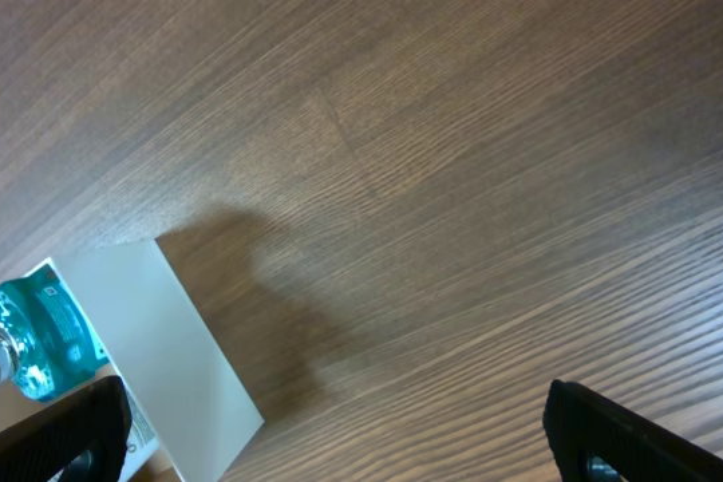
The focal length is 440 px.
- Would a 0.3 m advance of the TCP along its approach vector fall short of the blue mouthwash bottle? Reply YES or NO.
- NO
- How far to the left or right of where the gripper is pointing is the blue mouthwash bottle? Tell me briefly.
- 0.180 m to the left, more or less.
